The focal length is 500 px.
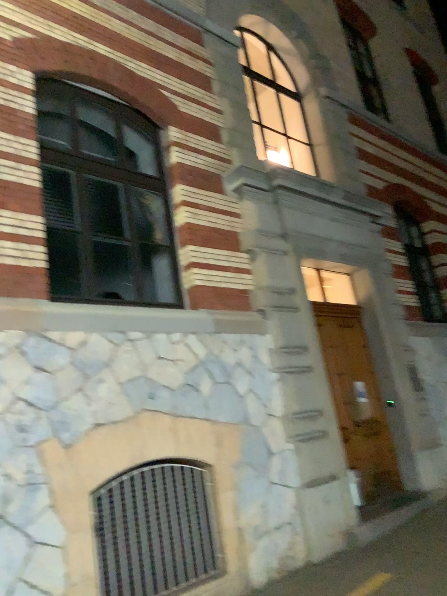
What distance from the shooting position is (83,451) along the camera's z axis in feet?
13.0

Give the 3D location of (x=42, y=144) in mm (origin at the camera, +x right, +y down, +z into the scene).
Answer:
(-1690, -1379, 4656)

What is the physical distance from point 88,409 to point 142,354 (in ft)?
2.50

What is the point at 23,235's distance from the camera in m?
4.32

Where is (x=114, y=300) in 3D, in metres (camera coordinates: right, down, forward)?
(-1.04, 0.08, 4.76)

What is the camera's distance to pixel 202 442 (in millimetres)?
4797

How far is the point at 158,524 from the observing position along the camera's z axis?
14.1ft

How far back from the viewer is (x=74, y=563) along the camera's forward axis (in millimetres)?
3641

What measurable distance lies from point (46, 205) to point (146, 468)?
2533mm

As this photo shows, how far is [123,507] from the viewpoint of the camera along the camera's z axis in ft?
13.7

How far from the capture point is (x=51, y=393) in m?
3.95

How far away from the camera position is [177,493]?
4.53 m

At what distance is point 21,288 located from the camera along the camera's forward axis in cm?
416

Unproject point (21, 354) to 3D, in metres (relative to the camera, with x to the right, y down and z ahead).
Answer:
(-1.57, 0.49, 3.88)
